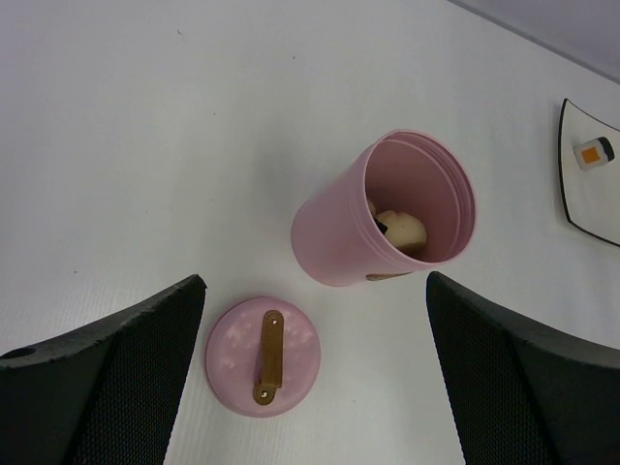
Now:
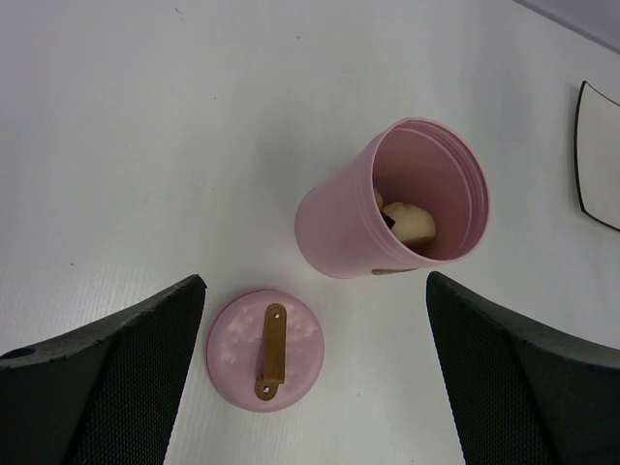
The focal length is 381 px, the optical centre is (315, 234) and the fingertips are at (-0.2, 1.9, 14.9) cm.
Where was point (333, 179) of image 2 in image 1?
[328, 189]
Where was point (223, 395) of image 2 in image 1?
[221, 401]
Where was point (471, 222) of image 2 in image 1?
[459, 228]
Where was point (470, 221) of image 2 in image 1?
[458, 227]
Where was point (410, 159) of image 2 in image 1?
[400, 169]
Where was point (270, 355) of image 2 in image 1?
[267, 360]
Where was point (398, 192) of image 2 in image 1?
[390, 201]
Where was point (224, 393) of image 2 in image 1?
[222, 399]
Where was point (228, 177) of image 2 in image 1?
[226, 188]
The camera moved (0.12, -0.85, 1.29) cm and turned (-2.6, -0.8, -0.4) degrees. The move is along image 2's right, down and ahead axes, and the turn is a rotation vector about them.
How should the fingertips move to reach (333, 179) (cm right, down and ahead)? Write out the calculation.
In image 1: (328, 189)
Lens distortion: small
Corrected for the turn = (328, 189) rotated by (2.6, 0.8, 0.4) degrees = (334, 171)
Shift in y = 171 - 179 = -8 px, too small to triangulate
Depth ≈ 31.1 cm
Right of the camera = (x - centre x) * depth / focal length = (333 - 315) * 31.1 / 381 = 1.5 cm
Down from the camera = (y - centre y) * depth / focal length = (179 - 234) * 31.1 / 381 = -4.5 cm
From the fingertips = (right, down, depth) - fingertips = (1.5, -4.5, 31.1) - (-0.2, 1.9, 14.9) = (1.7, -6.4, 16.2) cm
Between the fingers? no
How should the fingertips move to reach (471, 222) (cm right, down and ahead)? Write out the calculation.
In image 1: (459, 228)
Lens distortion: small
Corrected for the turn = (459, 228) rotated by (2.6, 0.8, 0.4) degrees = (465, 212)
Shift in y = 212 - 222 = -10 px
Pixels from centre = 212 - 234 = -22 px
Depth = (focal length * move down - pixels from centre * move ahead) / shift = (381 * (-0.85) - (-22) * 1.29) / (-10) = (-323.85 - (-28.38)) / (-10) = -295.47 / (-10) = 29.5 cm
Right of the camera = (x - centre x) * depth / focal length = (471 - 315) * 29.5 / 381 = 12.1 cm
Down from the camera = (y - centre y) * depth / focal length = (222 - 234) * 29.5 / 381 = -0.9 cm
From the fingertips = (right, down, depth) - fingertips = (12.1, -0.9, 29.5) - (-0.2, 1.9, 14.9) = (12.3, -2.8, 14.6) cm
Between the fingers? no
